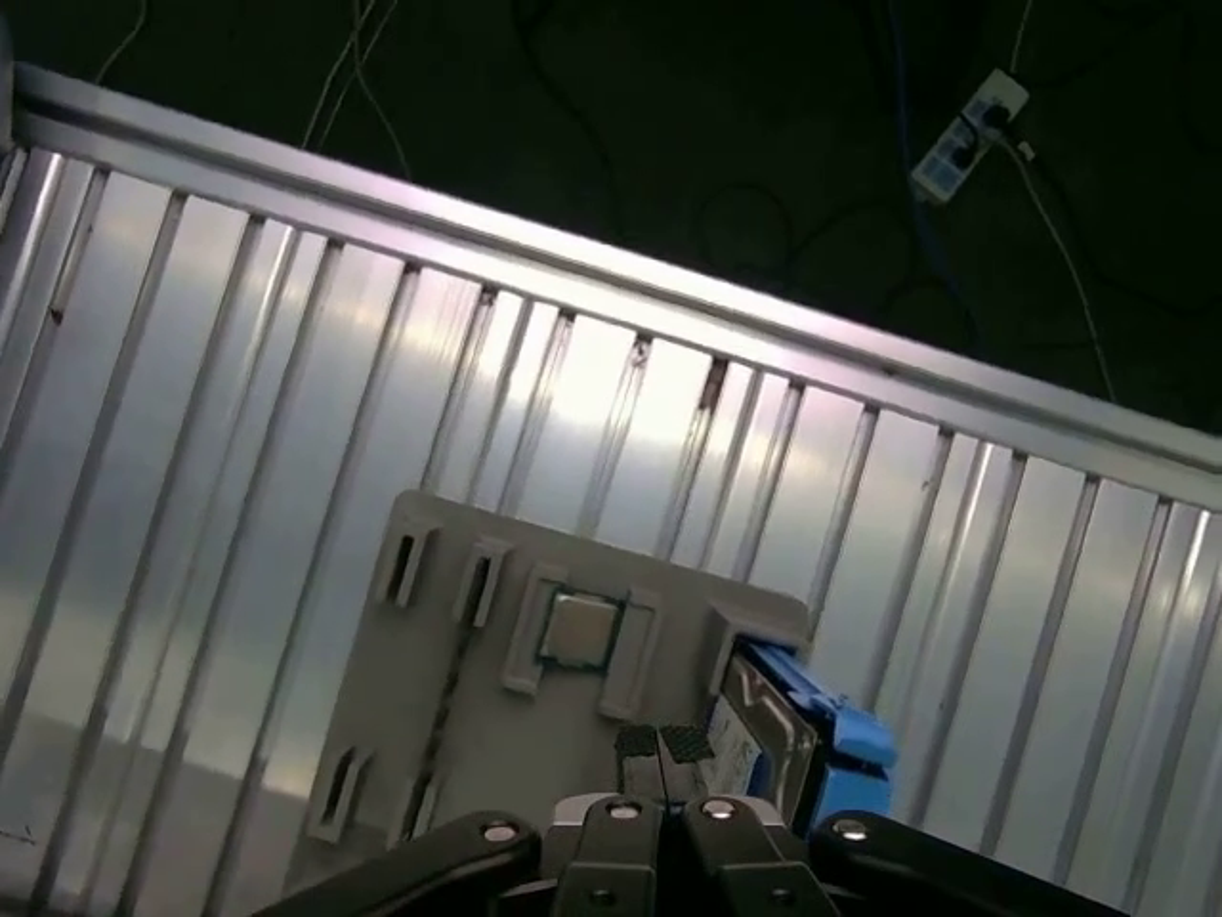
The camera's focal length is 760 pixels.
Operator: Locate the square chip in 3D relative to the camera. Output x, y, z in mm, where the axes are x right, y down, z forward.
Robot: (-15, 77, 354)
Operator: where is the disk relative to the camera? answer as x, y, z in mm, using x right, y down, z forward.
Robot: (54, 92, 254)
